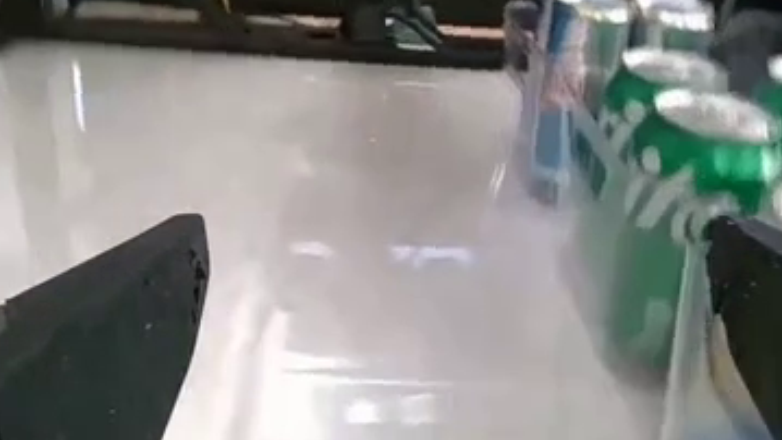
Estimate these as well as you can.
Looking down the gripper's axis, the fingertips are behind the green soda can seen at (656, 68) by 27.3 cm.
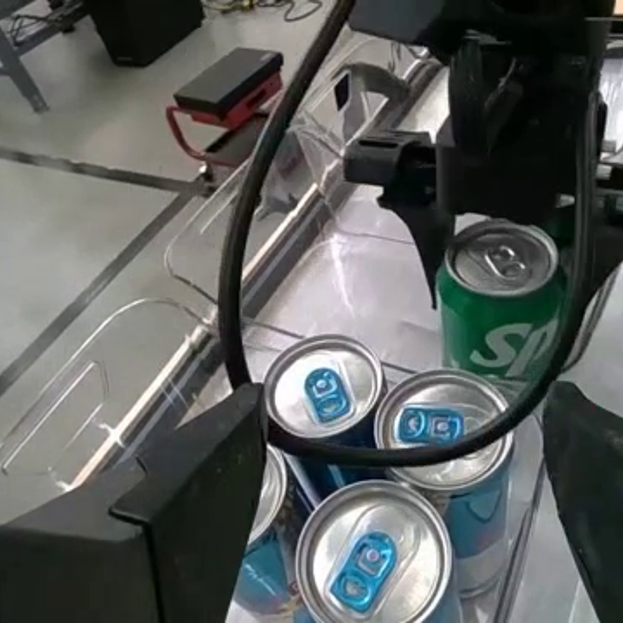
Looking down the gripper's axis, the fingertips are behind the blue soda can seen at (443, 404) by 9.4 cm.
